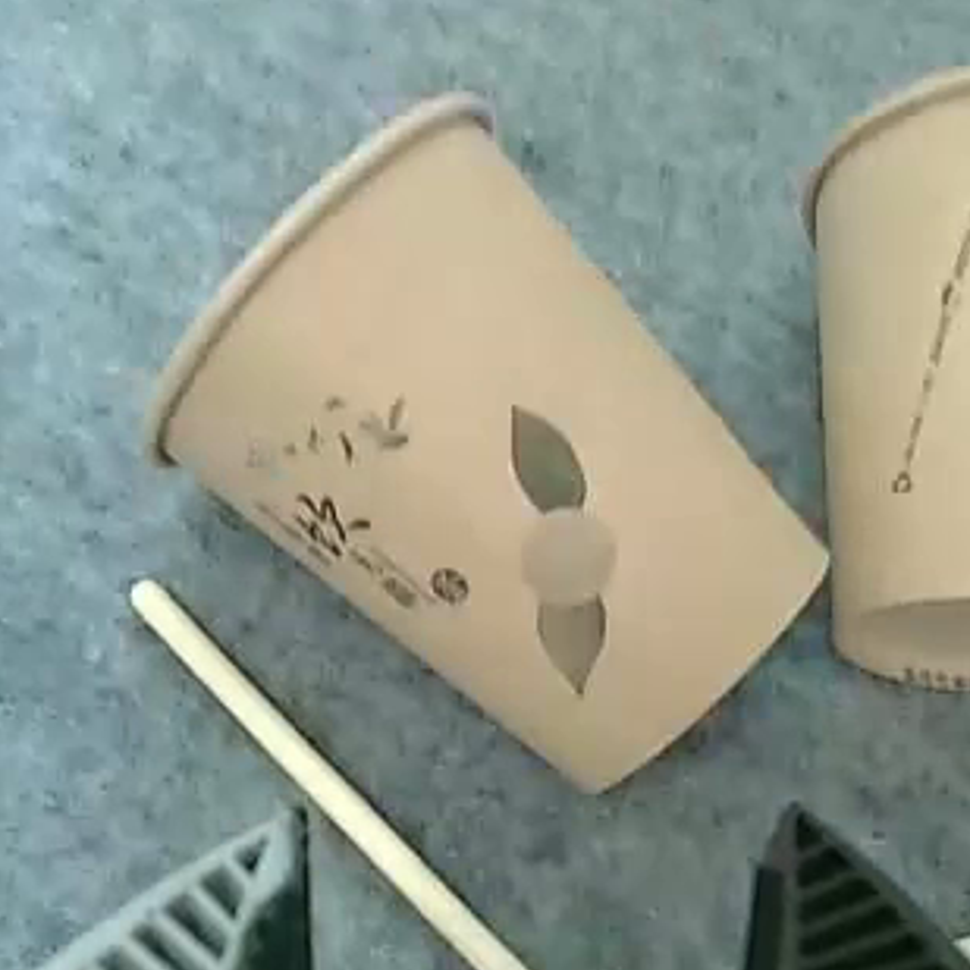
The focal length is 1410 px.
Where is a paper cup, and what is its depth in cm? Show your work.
Location: (419, 390)
Edge pixels: (269, 232), (727, 689)
Size in pixels = √((727 − 269)² + (689 − 232)²) = 647 px
Physical size ≈ 8.1 cm
Distance from the camera = focal length × physical size ÷ size in pixels = 1410 × 8.1 ÷ 647 = 17.7 cm
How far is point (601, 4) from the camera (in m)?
0.267
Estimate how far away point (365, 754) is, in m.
0.217
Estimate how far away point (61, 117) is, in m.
0.244
